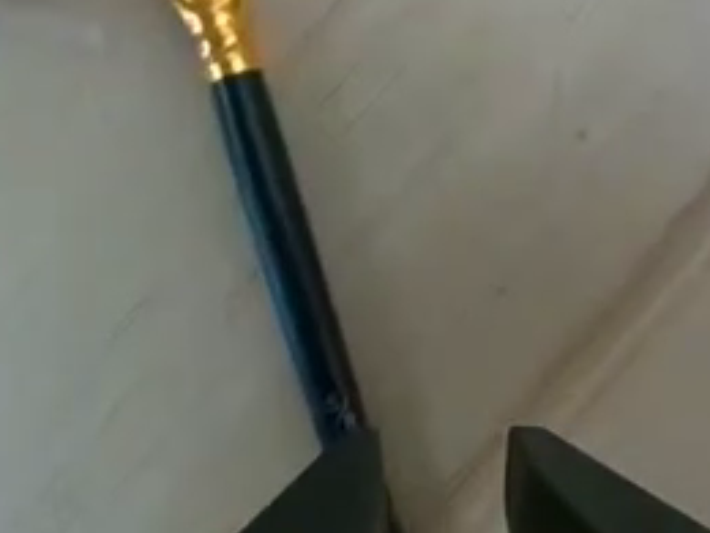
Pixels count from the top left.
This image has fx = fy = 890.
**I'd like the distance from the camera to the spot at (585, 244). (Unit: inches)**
4.8 inches

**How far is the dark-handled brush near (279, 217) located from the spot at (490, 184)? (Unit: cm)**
3.0 centimeters

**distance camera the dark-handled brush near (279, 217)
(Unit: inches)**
4.9 inches

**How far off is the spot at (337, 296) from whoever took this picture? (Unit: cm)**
12.6 centimeters

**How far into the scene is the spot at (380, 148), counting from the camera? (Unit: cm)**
12.5 centimeters

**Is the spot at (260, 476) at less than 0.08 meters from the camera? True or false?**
False

